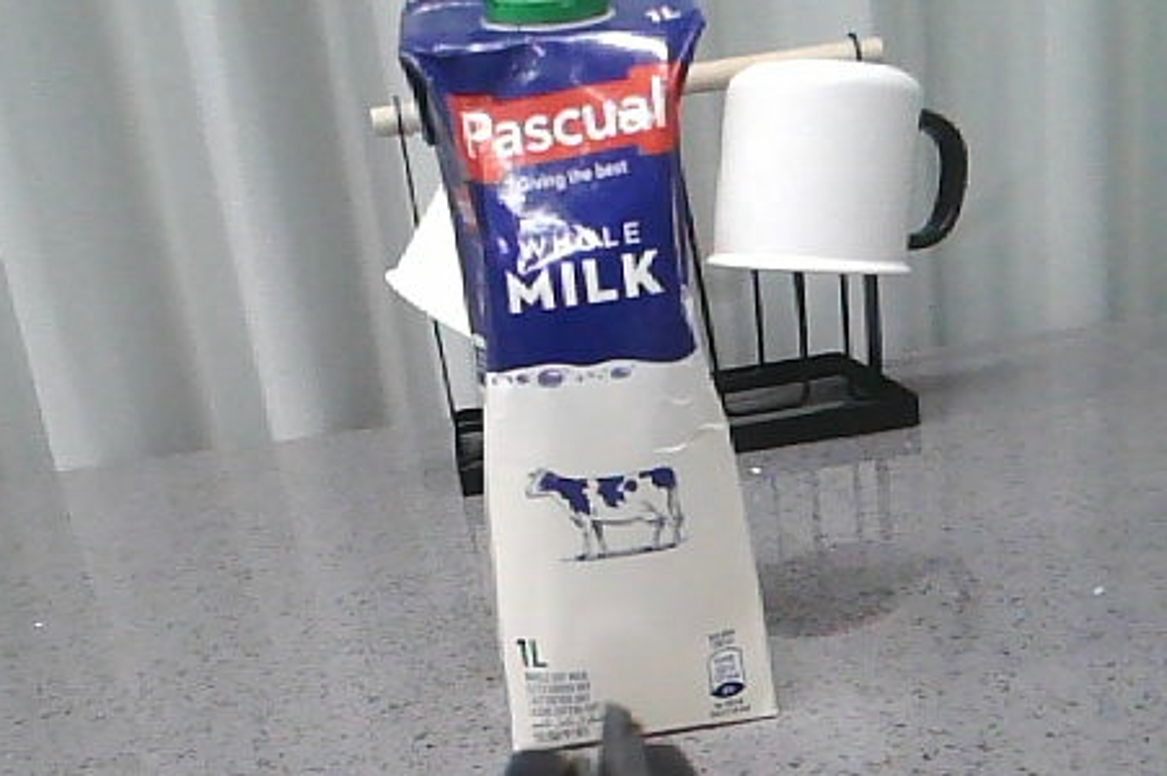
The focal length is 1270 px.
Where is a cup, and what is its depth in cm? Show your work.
Pixel: (816, 130)
Edges: (835, 270), (847, 61)
Size in pixels = √((847 - 835)² + (270 - 61)²) = 209 px
Actual size ≈ 8.5 cm
Depth = focal length × actual size / size in pixels = 1270 × 8.5 / 209 = 51.7 cm
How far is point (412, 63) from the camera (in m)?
0.297
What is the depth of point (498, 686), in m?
0.399
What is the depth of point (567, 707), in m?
0.346
